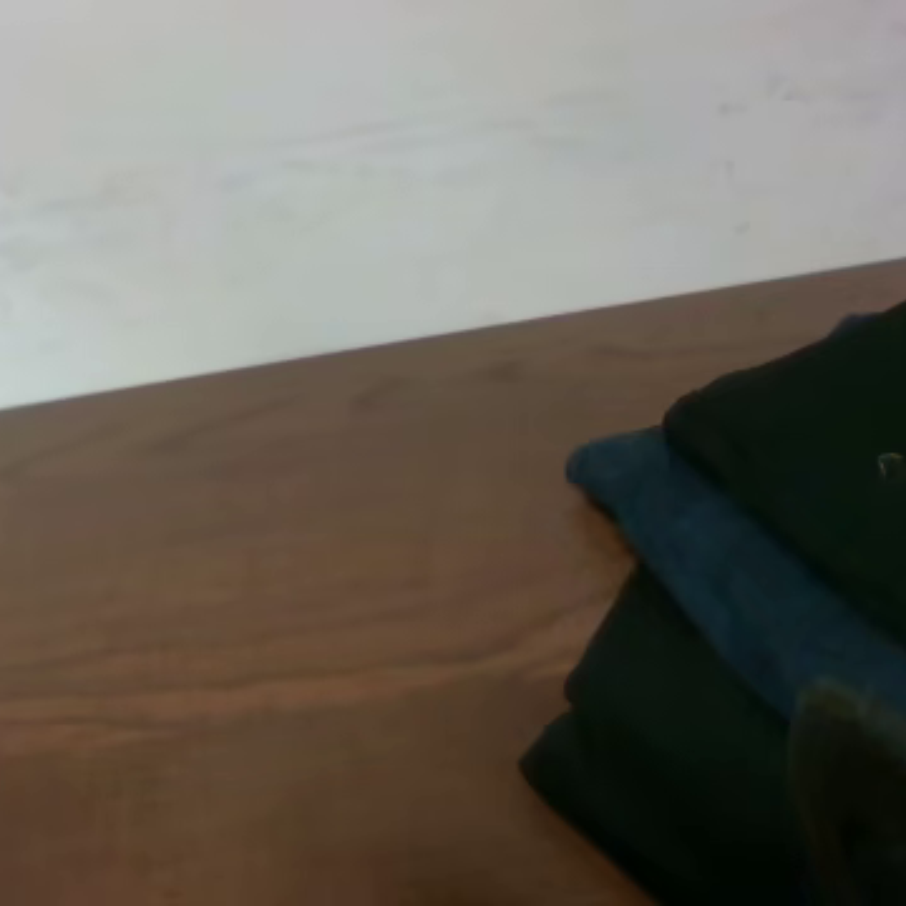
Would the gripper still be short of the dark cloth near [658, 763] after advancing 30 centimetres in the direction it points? Nope
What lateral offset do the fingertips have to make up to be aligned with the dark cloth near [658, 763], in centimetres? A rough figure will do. 9 to the right
